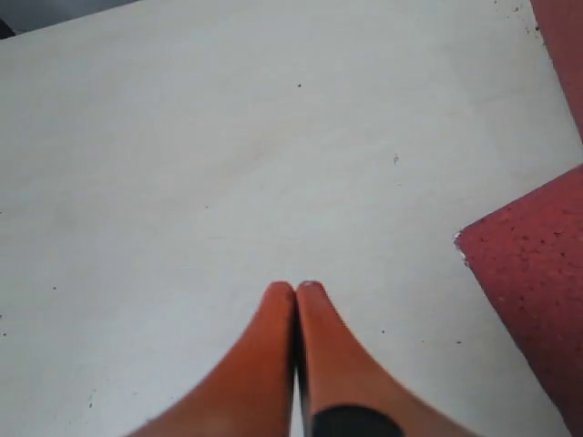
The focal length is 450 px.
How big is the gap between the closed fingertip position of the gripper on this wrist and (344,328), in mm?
31

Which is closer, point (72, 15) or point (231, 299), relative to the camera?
point (231, 299)

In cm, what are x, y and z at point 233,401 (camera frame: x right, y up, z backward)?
(-0.8, -3.0, -6.6)

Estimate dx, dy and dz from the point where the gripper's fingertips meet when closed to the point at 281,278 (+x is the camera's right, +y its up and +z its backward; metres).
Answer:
(-0.007, -0.020, -0.173)

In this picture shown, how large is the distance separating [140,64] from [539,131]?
12.96 inches

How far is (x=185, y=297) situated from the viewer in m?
0.30

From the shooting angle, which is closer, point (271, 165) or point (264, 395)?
point (264, 395)

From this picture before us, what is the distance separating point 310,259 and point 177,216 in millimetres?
106

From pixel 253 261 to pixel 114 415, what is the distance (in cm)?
12.4

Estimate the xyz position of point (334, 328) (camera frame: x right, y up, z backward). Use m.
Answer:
(0.009, -0.026, -0.090)

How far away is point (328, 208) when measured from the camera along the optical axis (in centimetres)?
30.8

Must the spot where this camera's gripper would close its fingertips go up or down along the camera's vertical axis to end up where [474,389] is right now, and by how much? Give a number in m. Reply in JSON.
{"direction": "down", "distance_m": 0.070}

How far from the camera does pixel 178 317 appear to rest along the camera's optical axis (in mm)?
295

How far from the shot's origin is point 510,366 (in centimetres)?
24.4

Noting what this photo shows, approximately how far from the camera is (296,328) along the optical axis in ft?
0.32

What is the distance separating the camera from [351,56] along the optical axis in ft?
1.19

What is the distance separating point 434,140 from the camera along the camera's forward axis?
312 mm

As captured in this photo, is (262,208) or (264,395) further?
(262,208)

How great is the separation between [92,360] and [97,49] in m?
0.29

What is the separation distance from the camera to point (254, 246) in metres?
0.31

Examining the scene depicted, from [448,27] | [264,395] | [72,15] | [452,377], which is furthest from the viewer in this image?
[72,15]

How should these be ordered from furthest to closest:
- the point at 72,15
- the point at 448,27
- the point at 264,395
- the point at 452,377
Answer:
the point at 72,15, the point at 448,27, the point at 452,377, the point at 264,395

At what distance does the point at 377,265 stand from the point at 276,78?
0.18 metres

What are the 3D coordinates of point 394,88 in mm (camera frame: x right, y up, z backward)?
(80, 83, -341)

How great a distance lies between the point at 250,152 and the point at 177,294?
0.12 metres

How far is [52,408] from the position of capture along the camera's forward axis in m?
0.28

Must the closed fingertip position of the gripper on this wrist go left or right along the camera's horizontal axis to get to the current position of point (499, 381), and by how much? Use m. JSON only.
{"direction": "right", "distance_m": 0.110}
